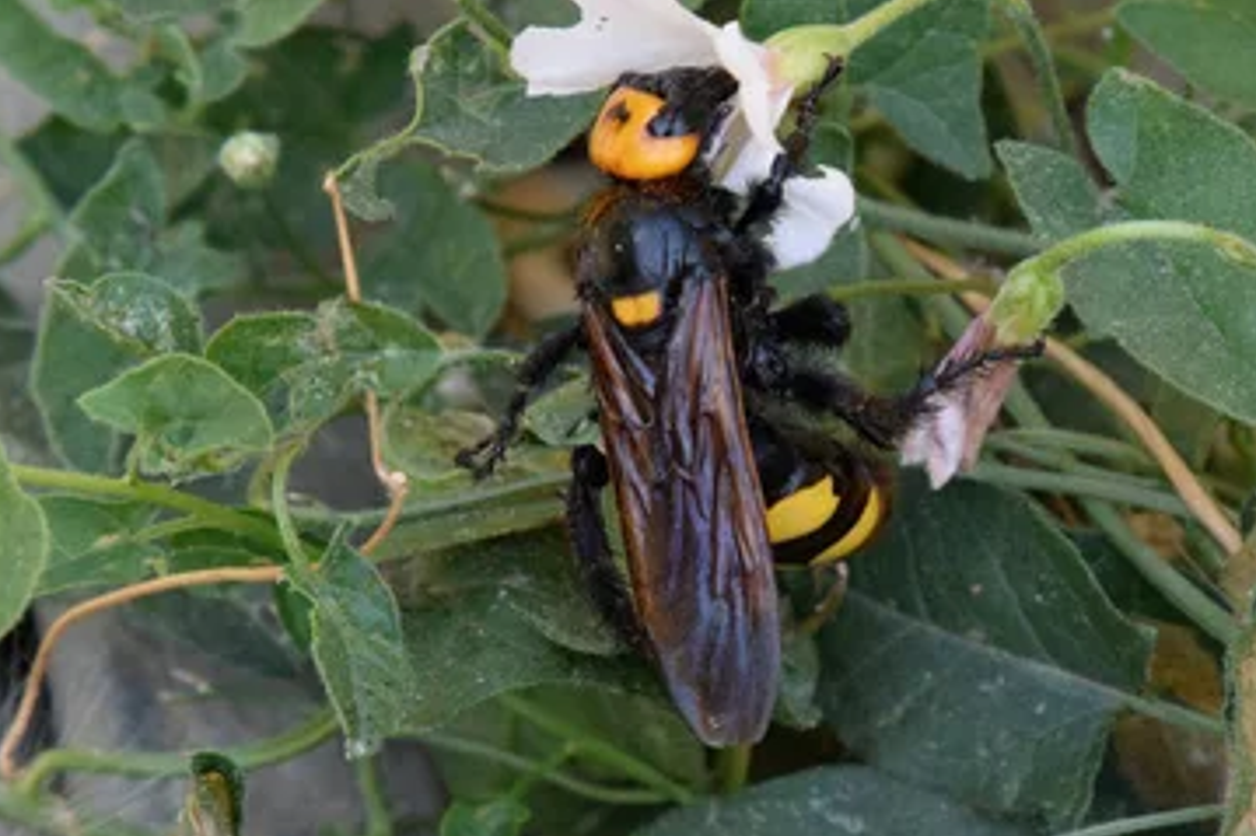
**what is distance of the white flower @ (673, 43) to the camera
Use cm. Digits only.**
20.4

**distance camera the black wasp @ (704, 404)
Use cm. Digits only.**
20.3

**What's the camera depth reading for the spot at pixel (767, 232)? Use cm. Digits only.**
21.5

